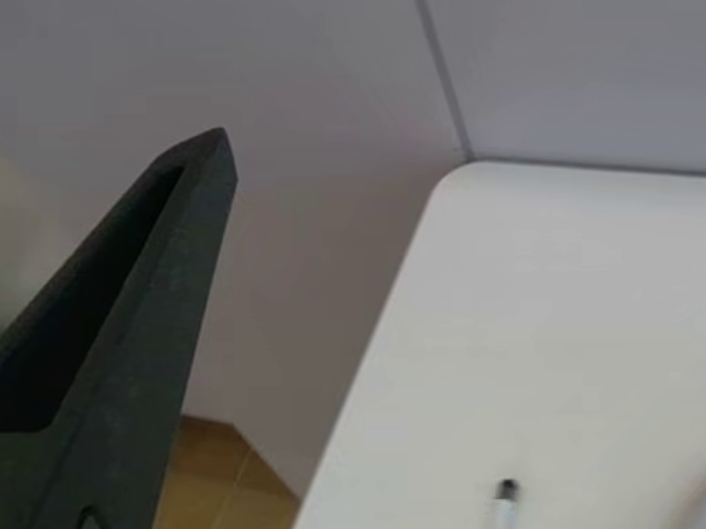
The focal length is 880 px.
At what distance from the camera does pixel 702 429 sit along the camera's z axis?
1.288 ft

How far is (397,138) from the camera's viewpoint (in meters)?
0.559

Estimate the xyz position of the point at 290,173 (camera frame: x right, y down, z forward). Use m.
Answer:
(-0.041, -0.066, 0.637)

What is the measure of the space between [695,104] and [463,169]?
157 mm

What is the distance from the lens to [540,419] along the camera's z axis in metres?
0.424

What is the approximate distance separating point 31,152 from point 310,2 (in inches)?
13.97

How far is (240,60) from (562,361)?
0.271 m

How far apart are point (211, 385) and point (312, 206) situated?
489 mm

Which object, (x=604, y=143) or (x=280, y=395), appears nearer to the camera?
(x=604, y=143)

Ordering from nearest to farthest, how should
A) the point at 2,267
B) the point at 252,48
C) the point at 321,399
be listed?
the point at 252,48, the point at 321,399, the point at 2,267

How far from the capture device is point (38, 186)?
79.5cm

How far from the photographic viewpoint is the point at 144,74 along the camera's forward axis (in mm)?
602

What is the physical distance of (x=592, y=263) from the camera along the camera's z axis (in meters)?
0.471

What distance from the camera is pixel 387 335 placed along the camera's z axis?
0.487 metres

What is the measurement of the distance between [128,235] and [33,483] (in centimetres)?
3.6

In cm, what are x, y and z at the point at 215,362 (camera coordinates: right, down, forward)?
(-14.6, 10.6, 103.0)

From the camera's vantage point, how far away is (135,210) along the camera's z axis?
10.7cm

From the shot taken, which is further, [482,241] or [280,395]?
[280,395]

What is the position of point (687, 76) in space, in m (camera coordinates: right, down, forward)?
(0.172, -0.097, 0.426)

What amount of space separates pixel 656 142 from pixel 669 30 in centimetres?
8.3

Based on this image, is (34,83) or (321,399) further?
(321,399)

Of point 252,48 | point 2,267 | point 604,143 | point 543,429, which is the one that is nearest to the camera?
point 543,429

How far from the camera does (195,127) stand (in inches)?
24.79
